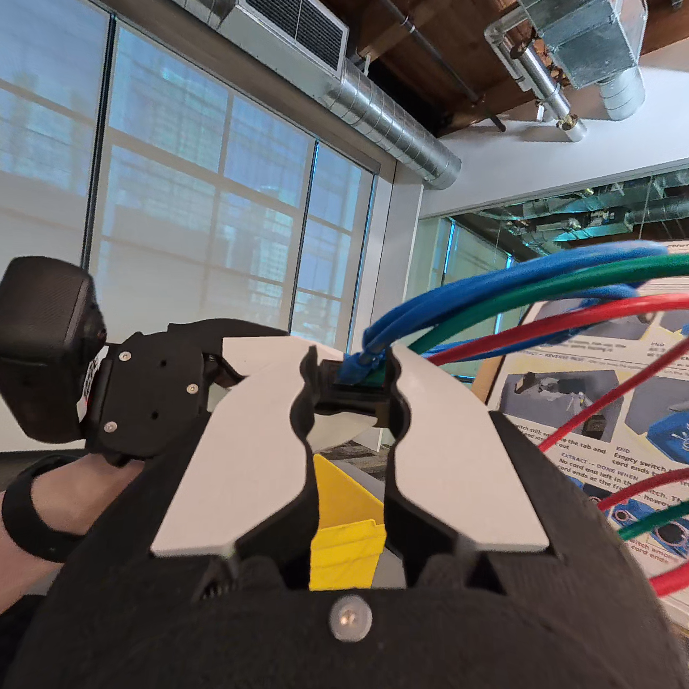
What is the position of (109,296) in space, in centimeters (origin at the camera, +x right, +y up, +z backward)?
(-157.2, 30.1, -250.7)

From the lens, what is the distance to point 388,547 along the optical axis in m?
0.526

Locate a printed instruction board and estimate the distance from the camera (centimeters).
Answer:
(669, 402), 33.4 centimeters

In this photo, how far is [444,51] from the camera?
9.933ft

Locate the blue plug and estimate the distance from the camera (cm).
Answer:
[358,363], 16.7 cm

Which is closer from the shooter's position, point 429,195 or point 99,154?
point 99,154

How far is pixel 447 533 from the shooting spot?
62 millimetres

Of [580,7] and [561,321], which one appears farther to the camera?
[580,7]

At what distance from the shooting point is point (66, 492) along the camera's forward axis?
0.752 ft

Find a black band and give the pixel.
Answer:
(28, 511)

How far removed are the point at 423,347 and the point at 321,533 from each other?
31.4 cm

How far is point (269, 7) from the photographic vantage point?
206.8 centimetres

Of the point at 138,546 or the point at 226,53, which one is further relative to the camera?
the point at 226,53

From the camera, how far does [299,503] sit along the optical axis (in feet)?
0.227

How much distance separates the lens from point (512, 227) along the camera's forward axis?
4292 millimetres

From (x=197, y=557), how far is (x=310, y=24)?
2855mm

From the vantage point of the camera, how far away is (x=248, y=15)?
2.026 m

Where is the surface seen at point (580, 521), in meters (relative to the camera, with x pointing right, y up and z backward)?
(0.044, -0.033, -0.063)

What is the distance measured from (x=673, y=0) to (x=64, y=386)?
12.051 feet

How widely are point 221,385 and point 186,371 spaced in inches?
1.23
